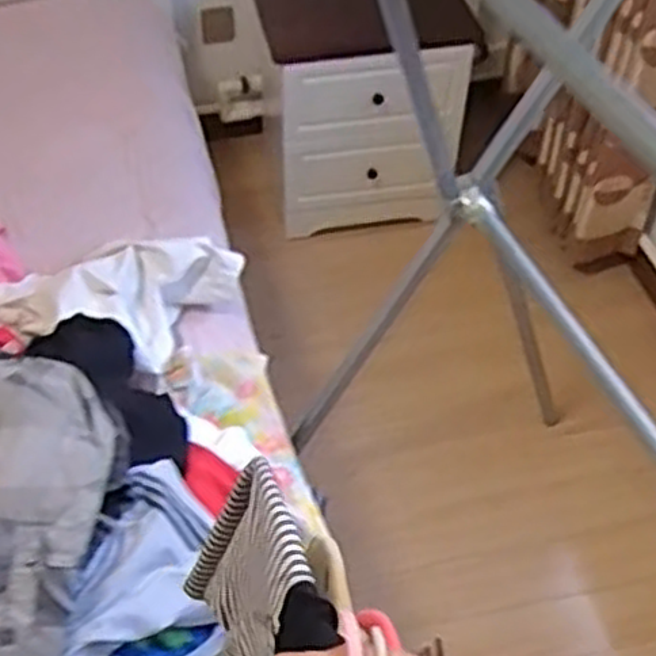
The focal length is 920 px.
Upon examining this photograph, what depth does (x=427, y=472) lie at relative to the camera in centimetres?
193.6

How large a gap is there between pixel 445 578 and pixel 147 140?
0.975 meters

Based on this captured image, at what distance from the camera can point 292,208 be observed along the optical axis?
7.352 ft

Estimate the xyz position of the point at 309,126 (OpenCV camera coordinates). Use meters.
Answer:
(-0.044, -0.441, 2.159)

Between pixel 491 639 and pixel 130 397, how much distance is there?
2.732 ft

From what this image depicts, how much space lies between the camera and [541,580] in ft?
5.697

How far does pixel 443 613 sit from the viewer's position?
5.486 ft

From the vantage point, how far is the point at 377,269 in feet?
7.405

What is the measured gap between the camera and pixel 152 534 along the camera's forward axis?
3.372 ft

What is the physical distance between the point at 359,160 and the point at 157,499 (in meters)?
1.309

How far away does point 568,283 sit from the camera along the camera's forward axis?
7.746 feet

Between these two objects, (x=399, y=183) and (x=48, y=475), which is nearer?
(x=48, y=475)

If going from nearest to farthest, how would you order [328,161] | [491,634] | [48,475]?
[48,475] → [491,634] → [328,161]

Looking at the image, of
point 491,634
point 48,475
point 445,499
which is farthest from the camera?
point 445,499

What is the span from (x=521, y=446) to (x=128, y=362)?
987 mm

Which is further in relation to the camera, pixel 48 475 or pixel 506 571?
pixel 506 571

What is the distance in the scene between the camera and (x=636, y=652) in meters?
1.611

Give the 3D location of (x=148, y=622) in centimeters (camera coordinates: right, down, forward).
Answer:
(-19.7, 32.3, 97.1)

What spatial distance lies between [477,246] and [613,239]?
34.5 cm

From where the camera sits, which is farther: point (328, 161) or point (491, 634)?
point (328, 161)

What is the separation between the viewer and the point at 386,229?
225.9 centimetres

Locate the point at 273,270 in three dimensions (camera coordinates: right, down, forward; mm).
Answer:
(-135, -133, 2287)

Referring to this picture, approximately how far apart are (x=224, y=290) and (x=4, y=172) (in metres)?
0.477
